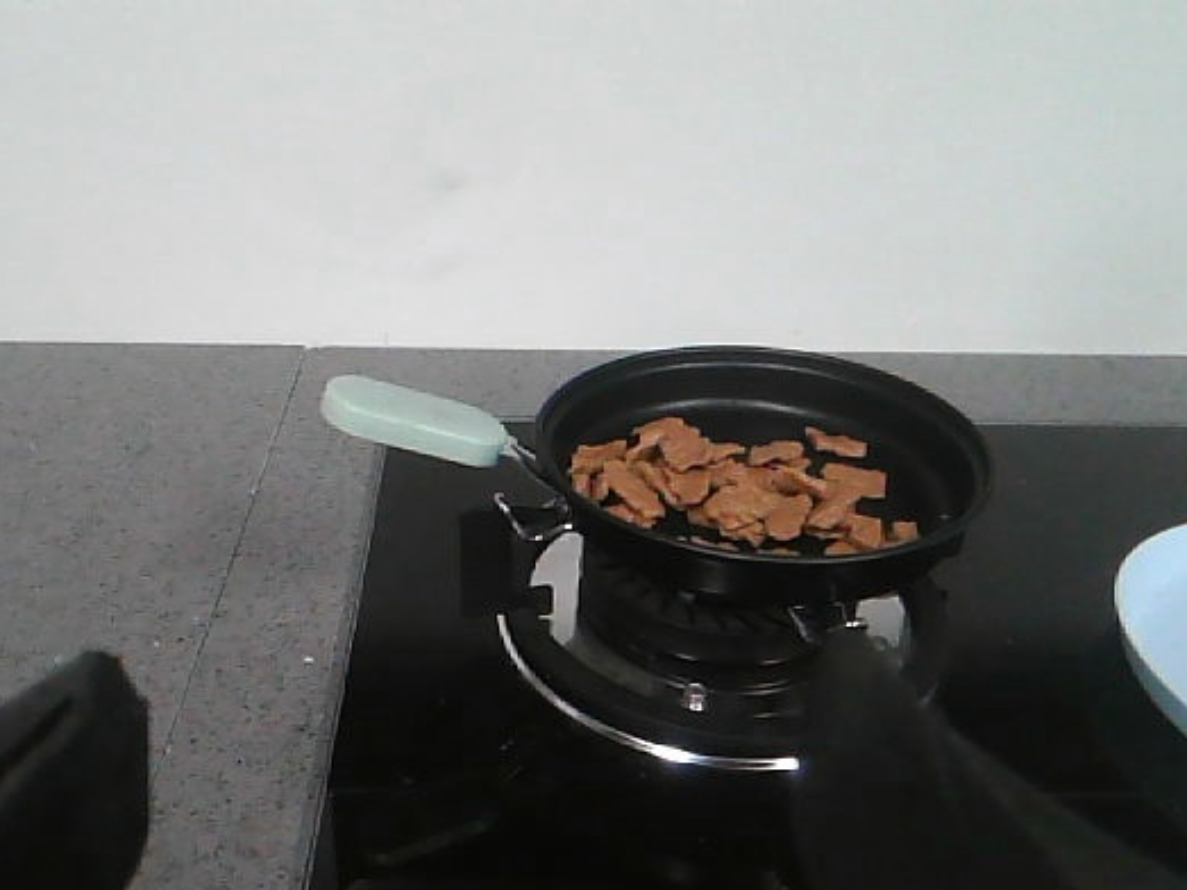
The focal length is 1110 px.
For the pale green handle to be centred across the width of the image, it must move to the right.
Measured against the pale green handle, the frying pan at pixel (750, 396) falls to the right in the image.
